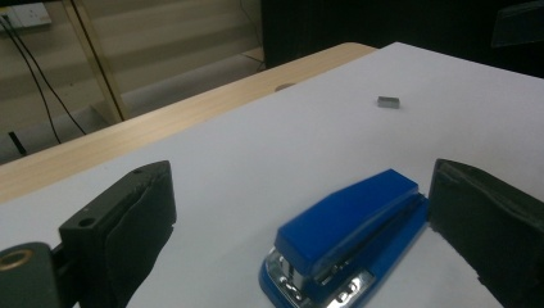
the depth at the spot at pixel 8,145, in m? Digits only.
1.156
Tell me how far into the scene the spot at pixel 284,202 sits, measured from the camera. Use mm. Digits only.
224
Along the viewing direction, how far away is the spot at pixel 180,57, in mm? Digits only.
1404
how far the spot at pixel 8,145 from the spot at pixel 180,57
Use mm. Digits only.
822
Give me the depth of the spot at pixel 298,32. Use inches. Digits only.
44.3
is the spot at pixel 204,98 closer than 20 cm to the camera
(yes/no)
no
